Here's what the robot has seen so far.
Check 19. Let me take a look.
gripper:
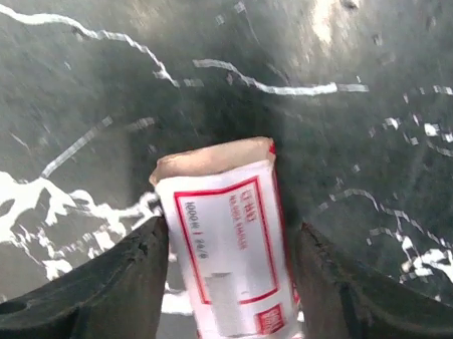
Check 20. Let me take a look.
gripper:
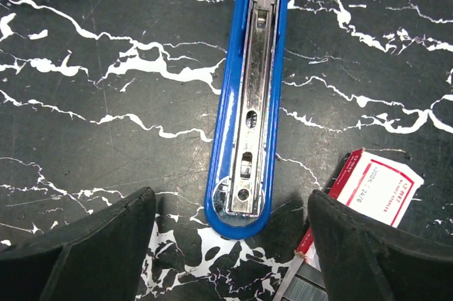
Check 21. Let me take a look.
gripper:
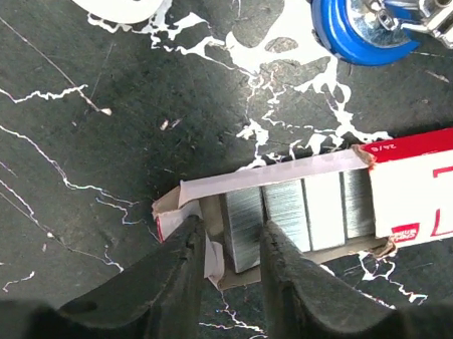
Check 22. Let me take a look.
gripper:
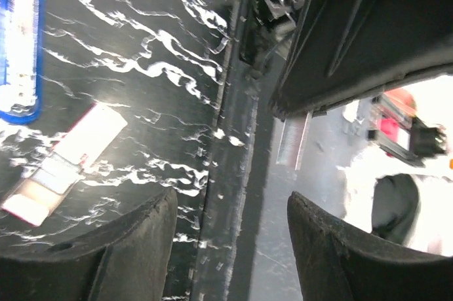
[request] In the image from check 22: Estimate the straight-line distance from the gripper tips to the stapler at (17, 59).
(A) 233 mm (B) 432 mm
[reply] A
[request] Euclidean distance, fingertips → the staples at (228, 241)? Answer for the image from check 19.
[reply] 21 mm.
